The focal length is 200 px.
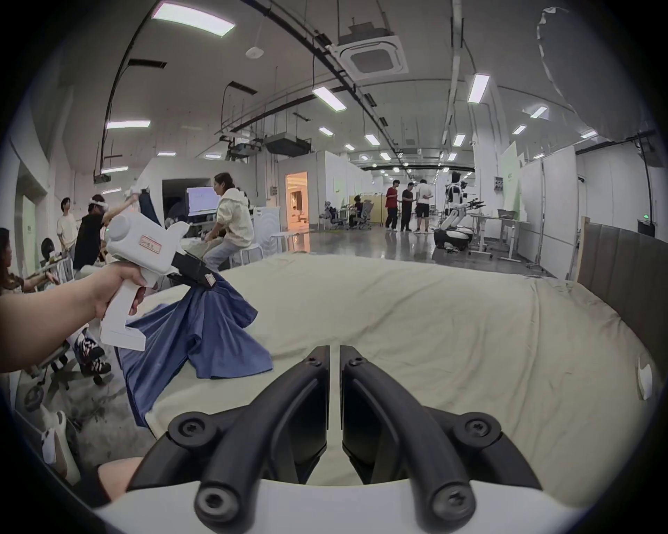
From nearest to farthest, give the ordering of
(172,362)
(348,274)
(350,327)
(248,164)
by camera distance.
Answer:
(172,362), (350,327), (348,274), (248,164)

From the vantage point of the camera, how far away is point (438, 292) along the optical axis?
628 mm

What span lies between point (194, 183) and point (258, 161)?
2.788 m

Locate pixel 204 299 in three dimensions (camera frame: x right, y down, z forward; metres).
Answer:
(-0.269, 0.066, 0.350)

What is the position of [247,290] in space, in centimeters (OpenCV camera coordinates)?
(-32.9, 8.9, 70.7)

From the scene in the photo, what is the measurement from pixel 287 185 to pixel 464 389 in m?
8.467

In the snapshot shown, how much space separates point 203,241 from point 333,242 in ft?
11.294

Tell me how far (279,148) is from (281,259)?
6.861 metres

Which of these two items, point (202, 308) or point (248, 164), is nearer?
point (202, 308)

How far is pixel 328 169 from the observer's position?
6.852 meters

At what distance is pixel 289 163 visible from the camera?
7.343 metres

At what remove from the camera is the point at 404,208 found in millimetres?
5770

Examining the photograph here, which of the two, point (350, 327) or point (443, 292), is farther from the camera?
point (443, 292)

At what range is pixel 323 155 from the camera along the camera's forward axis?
6.716 m

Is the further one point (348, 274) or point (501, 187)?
point (501, 187)

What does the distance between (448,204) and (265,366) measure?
162.86 inches

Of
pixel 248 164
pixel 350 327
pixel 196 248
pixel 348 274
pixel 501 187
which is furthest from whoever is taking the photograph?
pixel 248 164

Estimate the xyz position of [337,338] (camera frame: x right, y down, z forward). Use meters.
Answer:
(0.007, 0.156, 0.421)

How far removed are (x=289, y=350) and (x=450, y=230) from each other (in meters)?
4.042

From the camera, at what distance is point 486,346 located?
33.2cm

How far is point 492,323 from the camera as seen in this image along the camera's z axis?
15.97 inches

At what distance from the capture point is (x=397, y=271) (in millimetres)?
875

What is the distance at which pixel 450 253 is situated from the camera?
3267 mm
